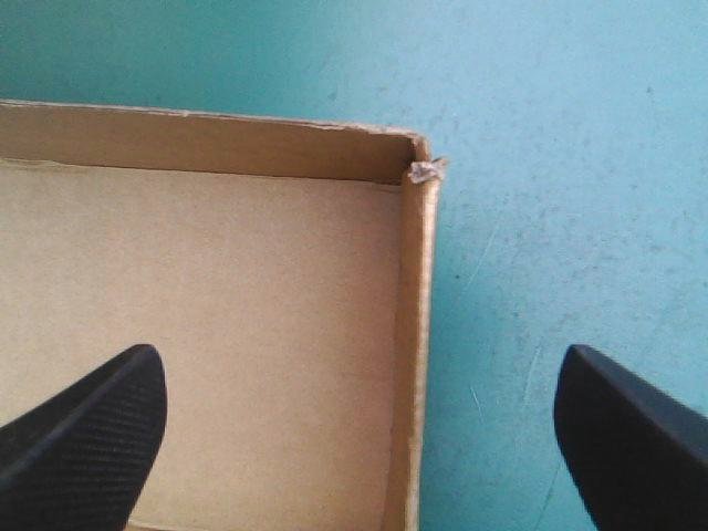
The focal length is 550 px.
Input: Point 550,183 — depth? A rough figure will do.
Output: ~25 centimetres.
Input: Distance from camera to point 173,74: does it exceed 50 centimetres?
Output: No.
Input: What is the Euclidean distance between point 471,92 and point 631,146? A rough figure will do.
Output: ~7 centimetres.
